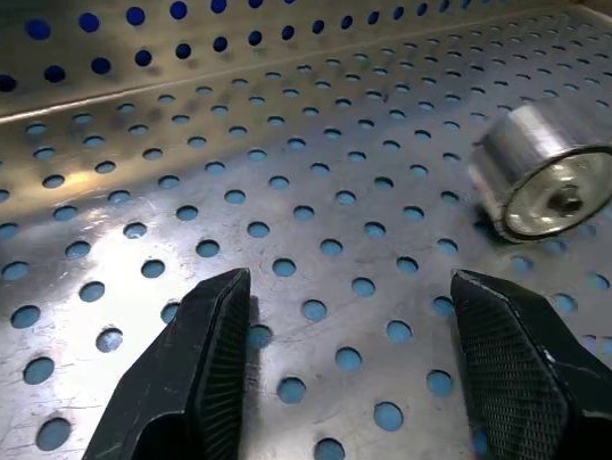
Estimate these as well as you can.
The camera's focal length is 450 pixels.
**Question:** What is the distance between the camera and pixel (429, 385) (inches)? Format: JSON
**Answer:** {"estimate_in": 4.1}

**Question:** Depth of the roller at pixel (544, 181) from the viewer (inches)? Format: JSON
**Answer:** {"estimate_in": 5.0}

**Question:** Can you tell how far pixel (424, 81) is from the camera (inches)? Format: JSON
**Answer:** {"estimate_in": 8.1}

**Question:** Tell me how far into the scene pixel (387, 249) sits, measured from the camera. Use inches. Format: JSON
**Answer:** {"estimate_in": 5.2}

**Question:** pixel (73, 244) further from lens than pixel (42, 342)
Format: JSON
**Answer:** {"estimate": true}

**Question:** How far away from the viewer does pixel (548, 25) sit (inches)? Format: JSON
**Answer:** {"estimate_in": 10.4}

